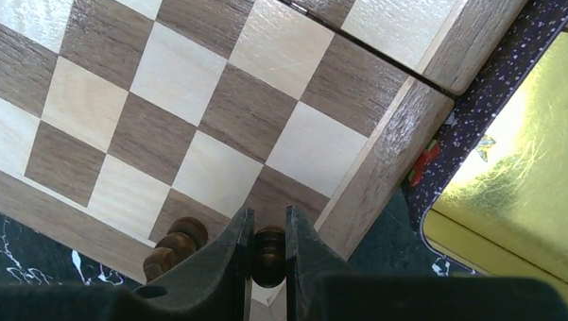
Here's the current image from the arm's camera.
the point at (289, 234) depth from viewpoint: 11.3 centimetres
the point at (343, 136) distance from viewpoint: 16.0 centimetres
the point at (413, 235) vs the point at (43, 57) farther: the point at (413, 235)
